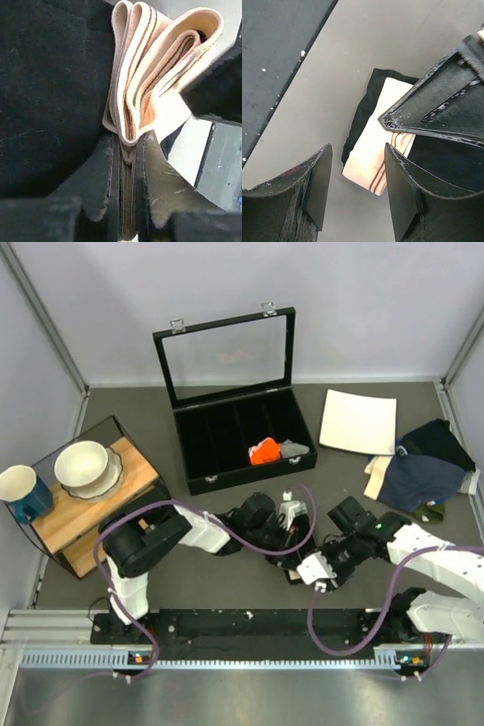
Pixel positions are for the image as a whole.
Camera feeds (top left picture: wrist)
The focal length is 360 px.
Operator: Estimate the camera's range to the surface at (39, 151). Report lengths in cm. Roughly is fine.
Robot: 12 centimetres
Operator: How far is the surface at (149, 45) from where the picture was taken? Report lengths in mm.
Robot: 141 millimetres
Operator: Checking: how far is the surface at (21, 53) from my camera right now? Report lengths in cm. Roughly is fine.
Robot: 11 centimetres
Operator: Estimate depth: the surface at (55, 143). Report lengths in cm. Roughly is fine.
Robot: 13 centimetres
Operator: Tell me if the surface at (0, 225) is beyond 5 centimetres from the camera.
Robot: No
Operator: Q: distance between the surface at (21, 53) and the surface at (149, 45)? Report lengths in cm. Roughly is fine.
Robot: 5 centimetres
